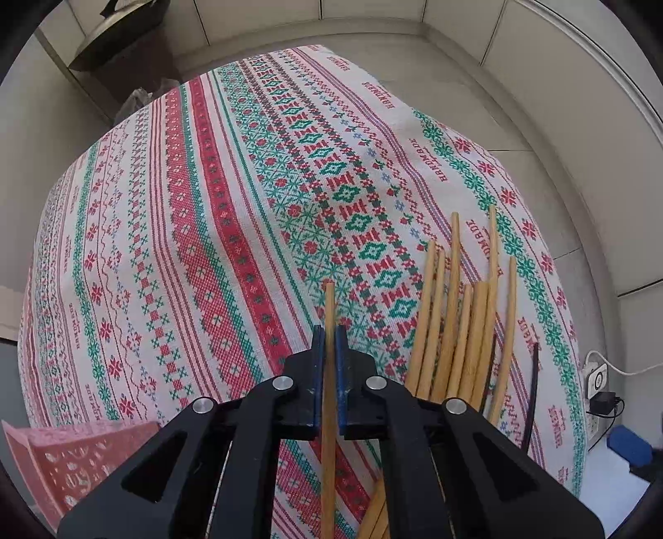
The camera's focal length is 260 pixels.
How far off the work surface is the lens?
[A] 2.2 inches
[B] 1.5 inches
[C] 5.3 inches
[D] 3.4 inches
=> C
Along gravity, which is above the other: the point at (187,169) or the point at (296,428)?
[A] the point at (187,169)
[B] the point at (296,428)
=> B
